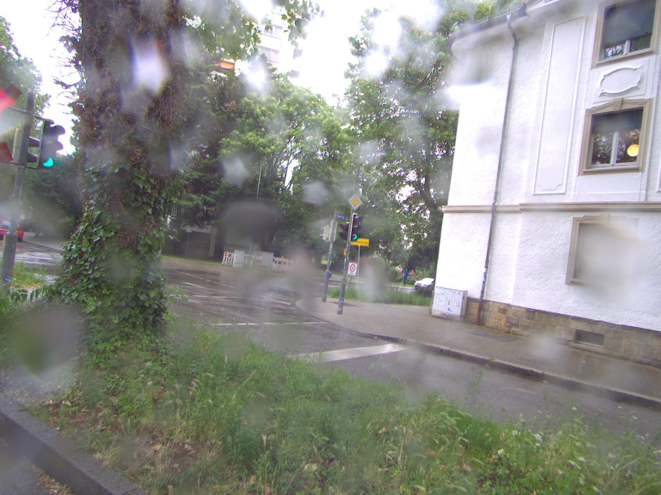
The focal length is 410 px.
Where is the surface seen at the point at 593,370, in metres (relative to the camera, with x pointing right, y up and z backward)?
(5.51, -2.47, -8.24)

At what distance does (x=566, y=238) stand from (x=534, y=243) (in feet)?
2.92

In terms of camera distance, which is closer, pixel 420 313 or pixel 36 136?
pixel 36 136

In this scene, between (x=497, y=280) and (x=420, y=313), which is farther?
(x=420, y=313)

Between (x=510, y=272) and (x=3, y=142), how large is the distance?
41.7 feet

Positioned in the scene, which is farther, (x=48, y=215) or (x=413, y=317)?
(x=48, y=215)

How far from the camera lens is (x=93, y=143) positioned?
31.2 meters

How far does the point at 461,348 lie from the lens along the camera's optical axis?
29.5ft

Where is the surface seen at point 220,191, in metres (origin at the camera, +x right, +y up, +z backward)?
(-8.46, 4.17, -32.07)

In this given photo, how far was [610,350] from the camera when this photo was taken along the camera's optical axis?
10.1 metres

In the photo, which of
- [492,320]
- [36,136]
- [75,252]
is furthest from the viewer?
[75,252]

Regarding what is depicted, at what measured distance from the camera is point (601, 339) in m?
10.4

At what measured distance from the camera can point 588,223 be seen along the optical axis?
11.0 meters

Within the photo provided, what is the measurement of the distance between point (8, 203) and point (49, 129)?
4.45ft

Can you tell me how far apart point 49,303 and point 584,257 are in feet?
43.0

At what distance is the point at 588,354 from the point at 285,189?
3054cm

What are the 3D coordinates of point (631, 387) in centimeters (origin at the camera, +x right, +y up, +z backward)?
(548, -246, -714)

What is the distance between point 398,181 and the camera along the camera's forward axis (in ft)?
70.6

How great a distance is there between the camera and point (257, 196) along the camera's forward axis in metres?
33.1

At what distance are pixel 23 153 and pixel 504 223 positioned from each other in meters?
12.4

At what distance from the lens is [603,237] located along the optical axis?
426 inches

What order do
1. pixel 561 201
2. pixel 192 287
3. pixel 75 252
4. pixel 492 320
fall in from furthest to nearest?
1. pixel 75 252
2. pixel 192 287
3. pixel 492 320
4. pixel 561 201

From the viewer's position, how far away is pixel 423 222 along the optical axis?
21.6 meters
